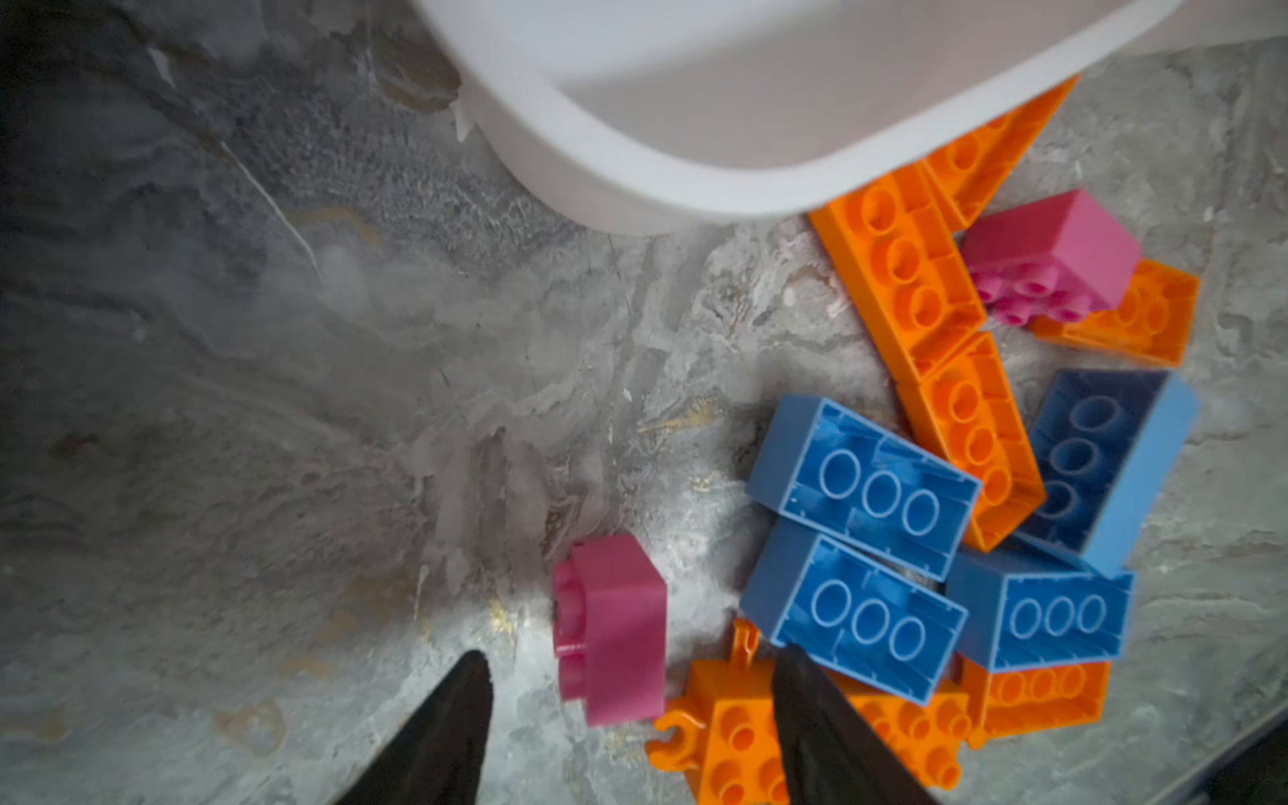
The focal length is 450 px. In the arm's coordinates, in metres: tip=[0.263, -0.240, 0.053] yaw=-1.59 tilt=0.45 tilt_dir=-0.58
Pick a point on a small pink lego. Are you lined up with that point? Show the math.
Small pink lego: at (610, 588)
Spot straight below the gripper: (612, 644)
Error right in the picture ≈ 0.000 m
Error up in the picture ≈ 0.012 m
Picture right, in the arm's axes = (cos(yaw), sin(yaw)) = (cos(-1.59), sin(-1.59)) = (-0.019, -1.000)
Picture up, in the arm's axes = (-sin(yaw), cos(yaw)) = (1.000, -0.019)
Move = error right * picture right + error up * picture up = 0.000 * (-0.019, -1.000) + 0.012 * (1.000, -0.019) = (0.012, 0.000) m
New position = tip + move = (0.263, -0.240) + (0.012, 0.000) = (0.275, -0.240) m
Length of the move = sqrt(0.012^2 + 0.000^2) = 0.012 m
Lined up (within 0.02 m)? 0.012 < 0.02, so yes
